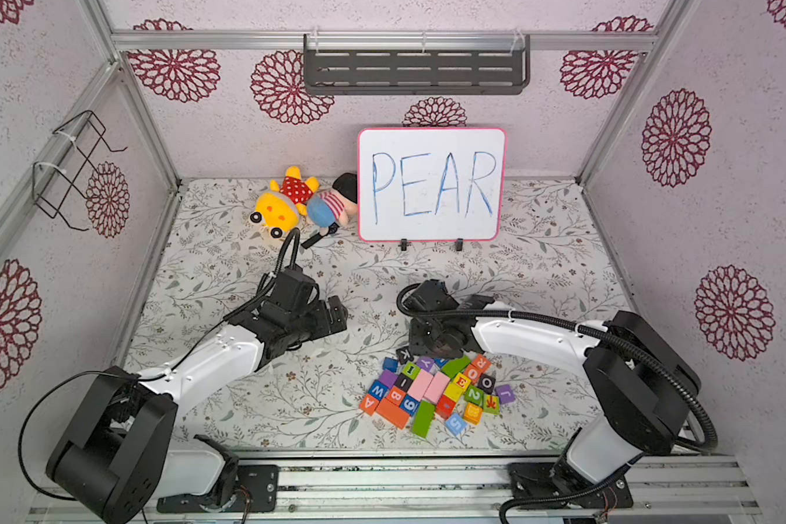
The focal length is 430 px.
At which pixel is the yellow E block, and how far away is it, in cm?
(455, 390), 84.6 cm
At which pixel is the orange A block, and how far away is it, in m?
(368, 404), 0.836 m
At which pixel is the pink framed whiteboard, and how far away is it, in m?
(414, 184), 1.034 m
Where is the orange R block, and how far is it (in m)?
(480, 364), 0.887 m
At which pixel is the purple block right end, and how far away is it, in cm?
(506, 393), 85.1 cm
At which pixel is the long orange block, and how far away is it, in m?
(390, 411), 0.834 m
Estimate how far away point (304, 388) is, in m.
0.870
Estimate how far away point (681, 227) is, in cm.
92.3
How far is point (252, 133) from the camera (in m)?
1.157
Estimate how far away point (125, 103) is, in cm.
104.1
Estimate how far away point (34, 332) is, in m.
0.756
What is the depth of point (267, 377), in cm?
88.5
